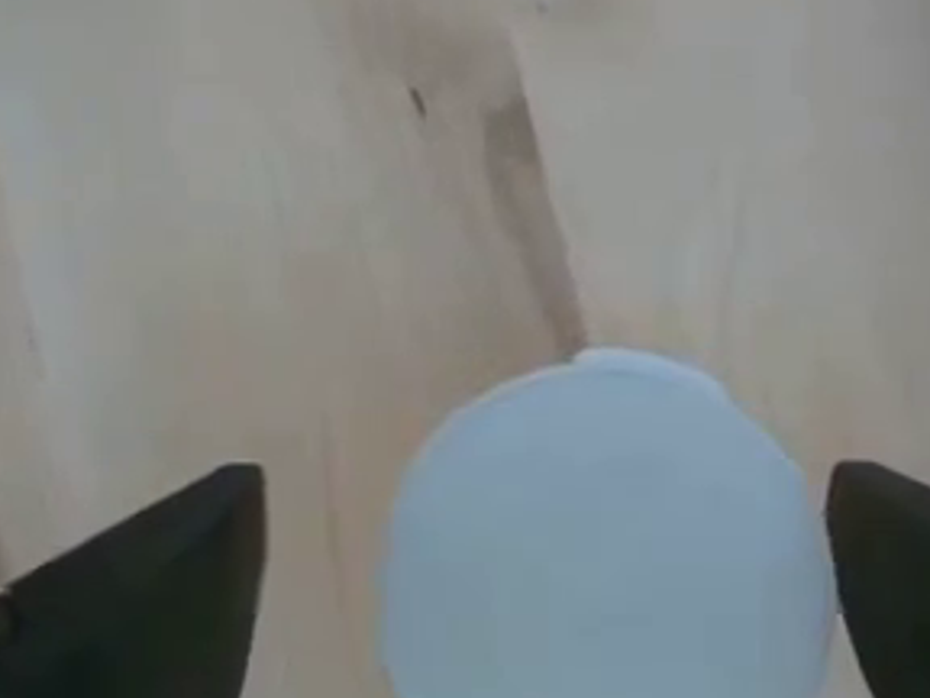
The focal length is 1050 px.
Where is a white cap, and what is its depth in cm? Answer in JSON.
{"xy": [608, 573], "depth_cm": 9.9}
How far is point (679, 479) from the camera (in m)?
0.099
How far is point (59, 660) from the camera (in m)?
0.065
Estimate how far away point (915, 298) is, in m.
0.167
